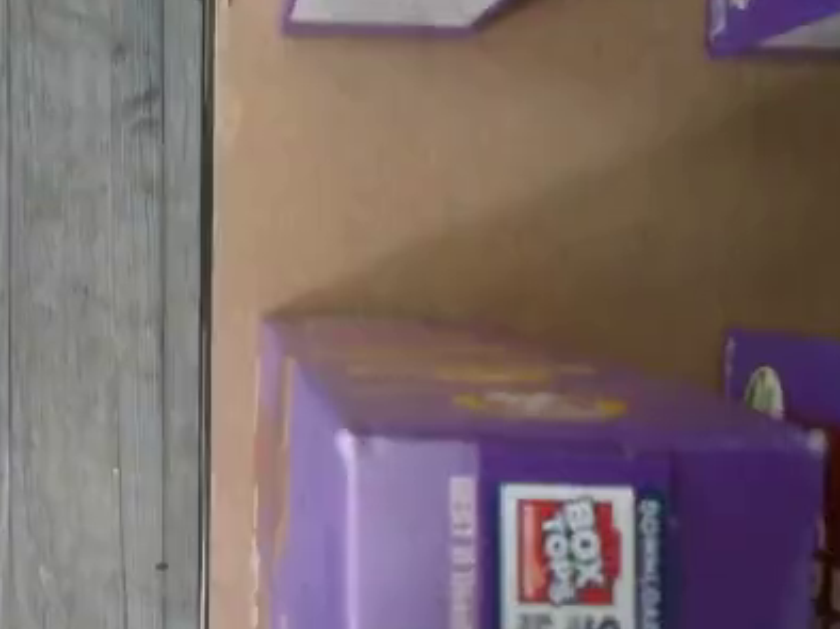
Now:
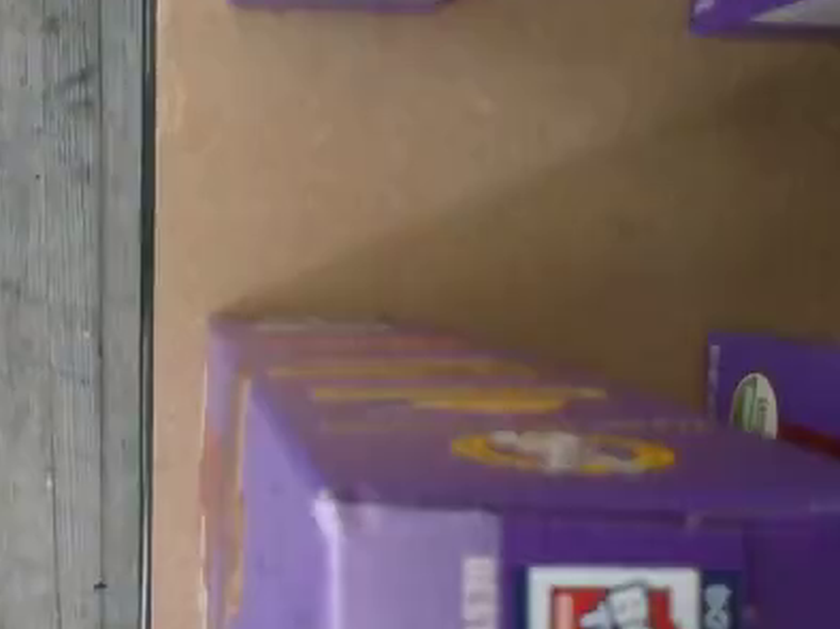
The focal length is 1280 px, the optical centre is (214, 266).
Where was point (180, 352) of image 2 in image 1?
[235, 348]
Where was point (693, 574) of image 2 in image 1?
[630, 491]
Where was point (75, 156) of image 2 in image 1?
[140, 169]
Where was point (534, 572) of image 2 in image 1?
[504, 488]
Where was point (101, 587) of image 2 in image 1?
[163, 567]
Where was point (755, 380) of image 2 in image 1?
[764, 372]
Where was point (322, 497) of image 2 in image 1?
[343, 433]
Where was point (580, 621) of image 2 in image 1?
[541, 526]
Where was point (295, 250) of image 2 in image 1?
[340, 255]
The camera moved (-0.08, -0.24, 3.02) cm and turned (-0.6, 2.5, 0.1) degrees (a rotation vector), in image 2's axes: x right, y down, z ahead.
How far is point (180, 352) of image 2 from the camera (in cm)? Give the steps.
In image 1: (235, 348)
Lens distortion: small
Corrected for the turn = (235, 348) rotated by (0.6, -2.5, -0.1) degrees = (179, 335)
Shift in y = 335 - 352 = -17 px
Pixels from centre = 335 - 266 = 69 px
Depth = (focal length * move down - pixels from centre * move ahead) / shift = (1280 * (-0.24) - 69 * 3.02) / (-17) = (-307.2 - 208.38) / (-17) = -515.58 / (-17) = 30.3 cm
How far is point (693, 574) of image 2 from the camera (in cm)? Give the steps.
In image 1: (630, 491)
Lens distortion: small
Corrected for the turn = (630, 491) rotated by (0.6, -2.5, -0.1) degrees = (569, 474)
Shift in x = 569 - 693 = -124 px
Pixels from centre = 569 - 214 = 355 px
Depth = (focal length * move right - pixels from centre * move ahead) / shift = (1280 * (-0.08) - 355 * 3.02) / (-124) = (-102.4 - 1072.1) / (-124) = -1174.5 / (-124) = 9.5 cm
